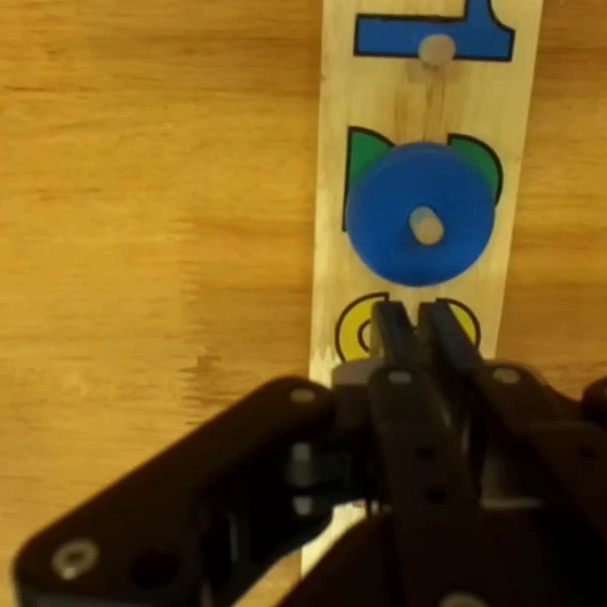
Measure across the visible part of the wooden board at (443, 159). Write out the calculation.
Physical span: about 5.7 cm
Edges: (317, 155), (520, 163)
Span in the image = sqrt((520 - 317)^2 + (163 - 155)^2) = 203 px
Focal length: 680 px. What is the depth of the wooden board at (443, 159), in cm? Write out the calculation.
Depth = focal length * physical span / span in the image = 680 * 5.7 / 203 = 19.1 cm
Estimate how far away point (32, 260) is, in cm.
20.6
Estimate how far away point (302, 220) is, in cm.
20.0
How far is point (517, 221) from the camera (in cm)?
19.8
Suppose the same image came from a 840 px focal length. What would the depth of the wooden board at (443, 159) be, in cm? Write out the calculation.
Depth = focal length * physical span / span in the image = 840 * 5.7 / 203 = 23.6 cm
